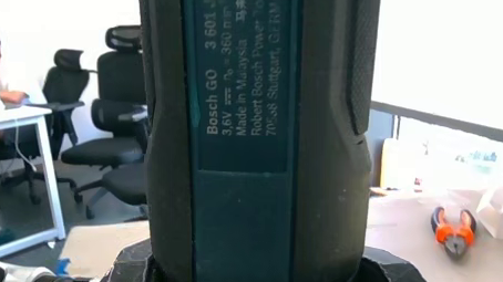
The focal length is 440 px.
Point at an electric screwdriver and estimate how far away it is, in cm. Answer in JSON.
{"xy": [260, 29], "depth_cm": 5.8}
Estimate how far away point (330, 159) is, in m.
0.06
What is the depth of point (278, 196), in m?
0.06
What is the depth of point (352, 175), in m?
0.07
